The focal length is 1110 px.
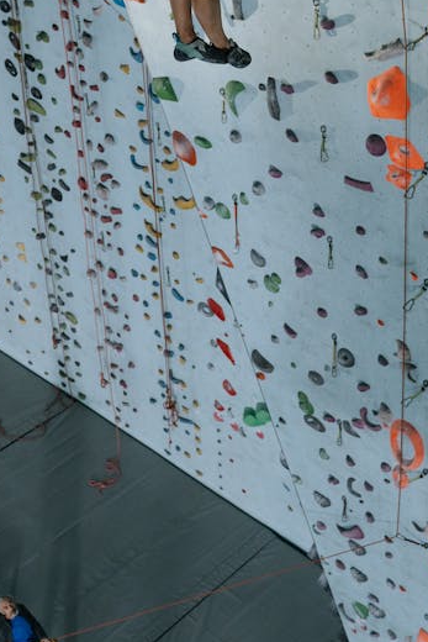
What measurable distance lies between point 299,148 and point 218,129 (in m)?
0.34

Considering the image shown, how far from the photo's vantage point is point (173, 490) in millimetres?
6074

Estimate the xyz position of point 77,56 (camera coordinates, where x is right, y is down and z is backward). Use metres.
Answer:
(-0.61, -1.19, -4.92)

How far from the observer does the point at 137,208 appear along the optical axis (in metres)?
5.21

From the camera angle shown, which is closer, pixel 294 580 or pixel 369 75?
pixel 369 75

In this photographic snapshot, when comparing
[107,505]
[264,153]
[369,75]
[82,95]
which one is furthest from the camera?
[107,505]

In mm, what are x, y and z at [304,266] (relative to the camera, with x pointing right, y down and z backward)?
(288, -176, -3535)

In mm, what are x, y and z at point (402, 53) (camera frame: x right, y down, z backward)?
(474, -671, -2726)

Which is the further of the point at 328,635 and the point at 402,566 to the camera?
the point at 328,635

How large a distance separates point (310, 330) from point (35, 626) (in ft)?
6.85

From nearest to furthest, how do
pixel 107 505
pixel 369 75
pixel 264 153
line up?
1. pixel 369 75
2. pixel 264 153
3. pixel 107 505

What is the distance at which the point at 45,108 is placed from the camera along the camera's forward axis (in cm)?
532

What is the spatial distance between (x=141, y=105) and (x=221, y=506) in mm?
2295

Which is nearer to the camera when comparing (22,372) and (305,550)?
(305,550)

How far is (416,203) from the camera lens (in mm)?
3017

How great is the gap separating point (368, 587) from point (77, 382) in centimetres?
265

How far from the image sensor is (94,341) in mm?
6152

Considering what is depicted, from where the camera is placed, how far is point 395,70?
9.12ft

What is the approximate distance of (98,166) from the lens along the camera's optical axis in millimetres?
5264

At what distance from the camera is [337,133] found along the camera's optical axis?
121 inches

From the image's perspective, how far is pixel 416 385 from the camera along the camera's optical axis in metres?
3.51

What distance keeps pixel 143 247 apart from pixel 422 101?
107 inches

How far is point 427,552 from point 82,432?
2.88 m
